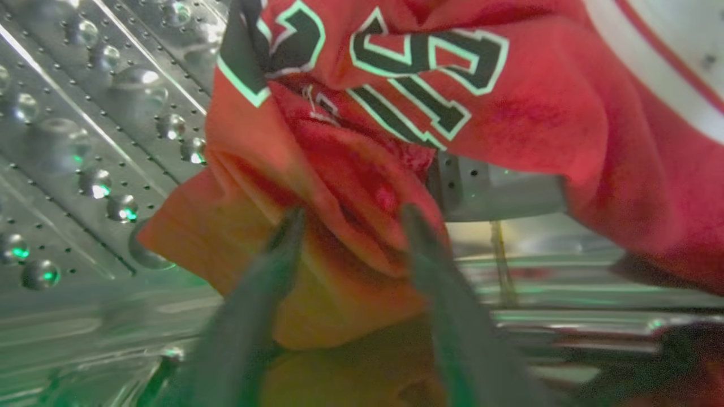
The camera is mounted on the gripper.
**Question:** What distance separates the spot at pixel (361, 144) from the camera? Roughly is fine.
**Answer:** ~126 mm

**Question:** Estimate depth: the spot at pixel (384, 128). Roughly is fine.
**Answer:** ~138 mm

**Question:** what is distance between the spot at pixel (384, 128) and the spot at pixel (361, 144)
Roughly is fine.
**Answer:** ~19 mm

